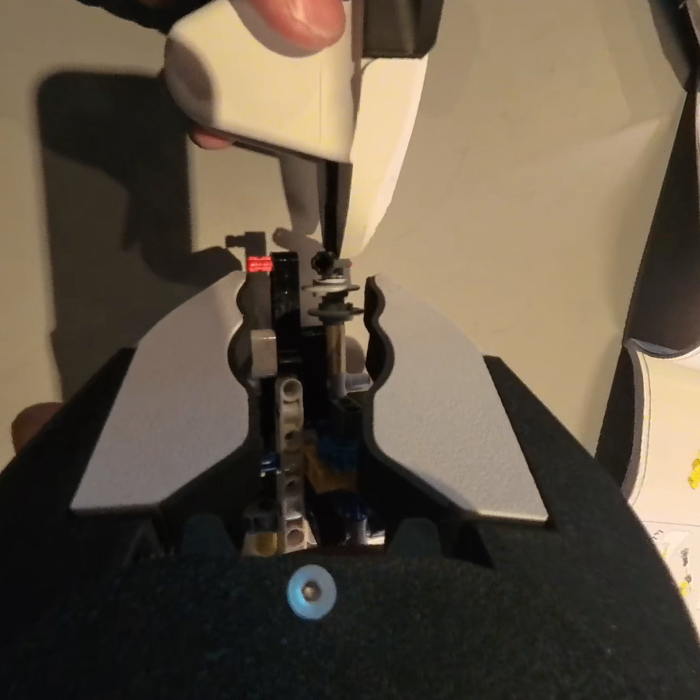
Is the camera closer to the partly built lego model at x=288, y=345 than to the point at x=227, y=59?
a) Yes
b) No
b)

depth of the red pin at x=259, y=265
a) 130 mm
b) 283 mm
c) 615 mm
a)

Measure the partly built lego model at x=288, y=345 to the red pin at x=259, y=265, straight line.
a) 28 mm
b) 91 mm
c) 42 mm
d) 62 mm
a)

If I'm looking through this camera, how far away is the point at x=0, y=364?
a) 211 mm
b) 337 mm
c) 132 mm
c)

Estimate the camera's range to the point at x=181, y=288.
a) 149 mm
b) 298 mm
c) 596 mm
a)

